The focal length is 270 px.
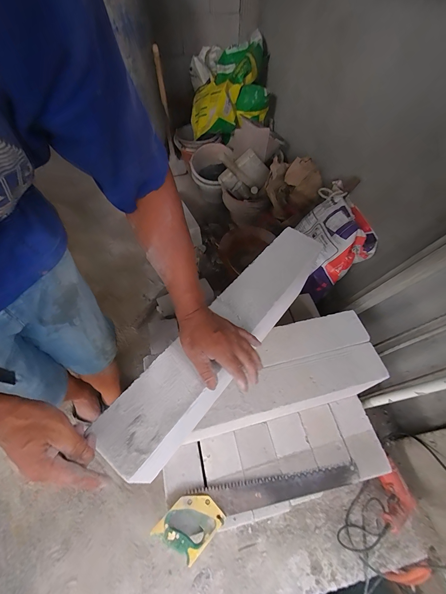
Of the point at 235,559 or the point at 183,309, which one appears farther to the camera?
the point at 235,559

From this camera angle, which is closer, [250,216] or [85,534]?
[85,534]

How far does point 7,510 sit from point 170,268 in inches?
37.11

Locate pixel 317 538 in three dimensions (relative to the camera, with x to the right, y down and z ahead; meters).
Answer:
(0.280, 0.716, 0.815)

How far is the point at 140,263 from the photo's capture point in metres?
1.369

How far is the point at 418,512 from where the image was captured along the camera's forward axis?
2.809 feet

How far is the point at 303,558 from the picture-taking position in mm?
789

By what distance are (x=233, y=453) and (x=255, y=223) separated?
0.992m

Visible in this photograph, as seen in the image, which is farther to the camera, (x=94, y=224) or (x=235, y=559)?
(x=94, y=224)

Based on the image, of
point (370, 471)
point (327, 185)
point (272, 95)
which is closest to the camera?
point (370, 471)

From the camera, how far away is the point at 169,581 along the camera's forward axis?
752mm

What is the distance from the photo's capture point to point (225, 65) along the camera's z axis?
1.612m

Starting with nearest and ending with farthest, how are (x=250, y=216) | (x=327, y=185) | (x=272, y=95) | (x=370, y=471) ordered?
(x=370, y=471) → (x=327, y=185) → (x=250, y=216) → (x=272, y=95)

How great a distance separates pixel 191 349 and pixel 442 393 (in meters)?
0.807

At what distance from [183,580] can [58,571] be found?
0.343 metres

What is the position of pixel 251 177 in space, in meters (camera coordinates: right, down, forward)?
(0.141, -0.585, 1.341)

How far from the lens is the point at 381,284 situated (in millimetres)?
851

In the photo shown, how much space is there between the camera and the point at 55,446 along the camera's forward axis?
1.016 feet

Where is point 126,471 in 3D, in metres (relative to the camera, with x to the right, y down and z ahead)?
(-0.133, 0.241, 0.379)

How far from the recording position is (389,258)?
3.029ft

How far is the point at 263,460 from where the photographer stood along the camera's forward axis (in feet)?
2.443

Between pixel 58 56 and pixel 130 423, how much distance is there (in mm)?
418
